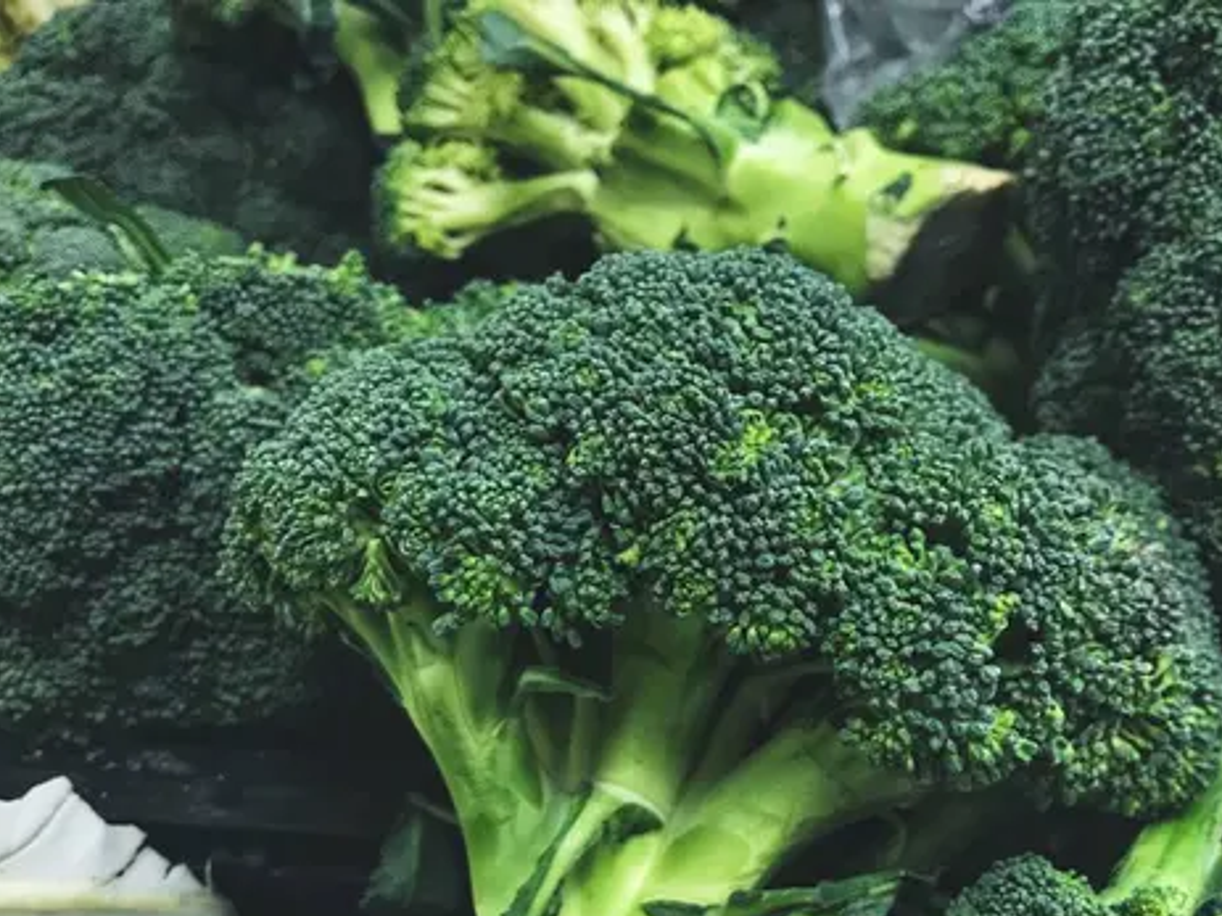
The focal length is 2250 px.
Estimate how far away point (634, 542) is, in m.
0.34
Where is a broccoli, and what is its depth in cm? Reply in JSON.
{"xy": [719, 637], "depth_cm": 34.9}
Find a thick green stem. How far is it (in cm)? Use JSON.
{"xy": [1191, 835], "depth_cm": 36.9}
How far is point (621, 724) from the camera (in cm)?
35.9
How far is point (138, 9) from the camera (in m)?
0.48
